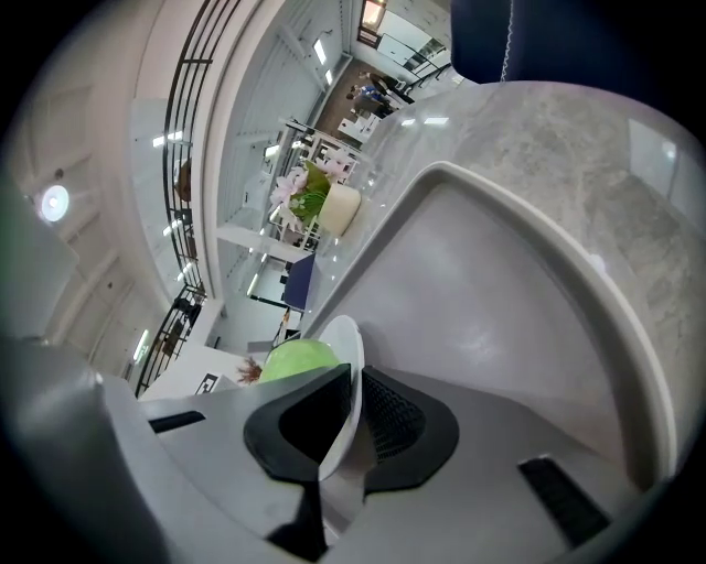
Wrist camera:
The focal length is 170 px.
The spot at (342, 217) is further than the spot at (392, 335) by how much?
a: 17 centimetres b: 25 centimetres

b

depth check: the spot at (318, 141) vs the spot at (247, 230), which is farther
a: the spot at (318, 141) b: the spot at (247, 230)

b

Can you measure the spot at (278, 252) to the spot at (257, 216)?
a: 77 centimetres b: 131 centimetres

b

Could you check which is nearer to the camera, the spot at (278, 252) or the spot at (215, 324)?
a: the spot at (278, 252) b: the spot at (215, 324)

a

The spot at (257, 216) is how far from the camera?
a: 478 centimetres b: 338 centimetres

b

